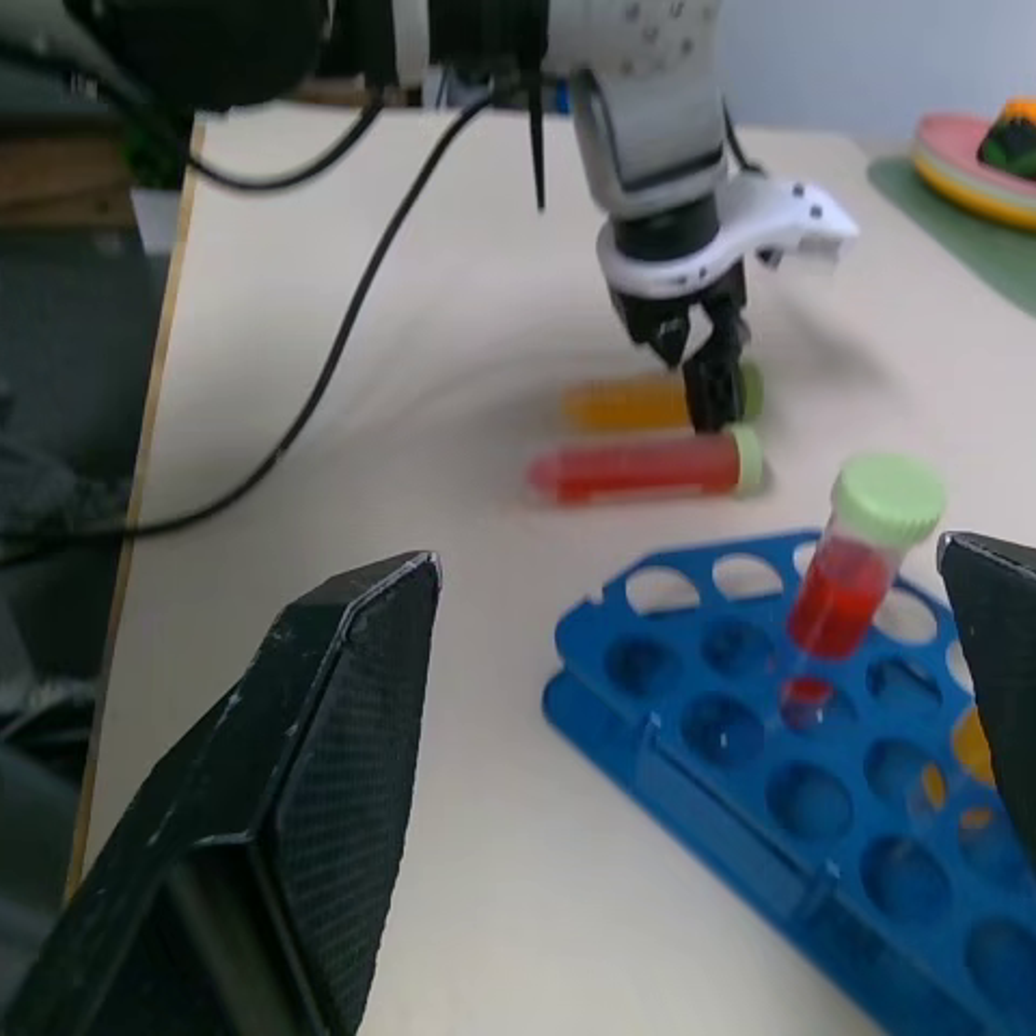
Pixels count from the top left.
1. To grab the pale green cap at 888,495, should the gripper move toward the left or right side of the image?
right
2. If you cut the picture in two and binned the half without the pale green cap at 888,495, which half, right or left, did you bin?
left
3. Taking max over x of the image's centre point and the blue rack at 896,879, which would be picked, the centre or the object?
the object
